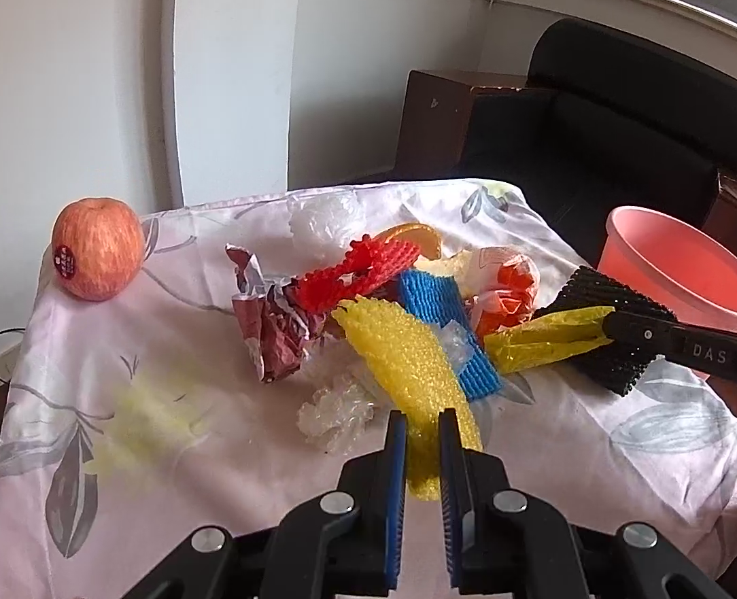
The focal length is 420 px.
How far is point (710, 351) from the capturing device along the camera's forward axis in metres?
0.15

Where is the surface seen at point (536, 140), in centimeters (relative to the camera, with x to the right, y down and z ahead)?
(49.3, -49.0, 113.3)

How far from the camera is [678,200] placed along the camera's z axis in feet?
2.92

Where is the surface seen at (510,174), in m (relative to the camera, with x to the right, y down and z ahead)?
(0.326, -0.298, 0.915)

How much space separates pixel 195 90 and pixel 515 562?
87.7 cm

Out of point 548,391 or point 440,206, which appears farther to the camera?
point 440,206

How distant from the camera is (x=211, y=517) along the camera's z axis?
0.583 feet

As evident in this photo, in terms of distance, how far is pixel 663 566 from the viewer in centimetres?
4.5

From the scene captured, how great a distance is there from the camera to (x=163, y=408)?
22.4 centimetres

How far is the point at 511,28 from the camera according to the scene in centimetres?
134.5

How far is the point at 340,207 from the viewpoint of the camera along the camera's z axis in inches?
12.47

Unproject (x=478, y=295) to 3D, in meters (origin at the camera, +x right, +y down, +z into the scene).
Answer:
(0.076, -0.003, 0.282)

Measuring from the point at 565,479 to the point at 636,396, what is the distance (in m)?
0.10

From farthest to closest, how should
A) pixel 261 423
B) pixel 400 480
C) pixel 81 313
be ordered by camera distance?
pixel 81 313 > pixel 261 423 > pixel 400 480

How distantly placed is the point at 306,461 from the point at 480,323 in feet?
0.47

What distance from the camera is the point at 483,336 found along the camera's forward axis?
27.2 centimetres

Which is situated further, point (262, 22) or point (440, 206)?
point (262, 22)

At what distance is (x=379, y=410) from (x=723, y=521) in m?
0.24

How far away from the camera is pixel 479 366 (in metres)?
0.25

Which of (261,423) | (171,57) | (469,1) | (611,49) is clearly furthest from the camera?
(469,1)

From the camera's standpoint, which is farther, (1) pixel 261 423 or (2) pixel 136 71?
(2) pixel 136 71

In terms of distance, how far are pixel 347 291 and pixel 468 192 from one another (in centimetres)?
29.1
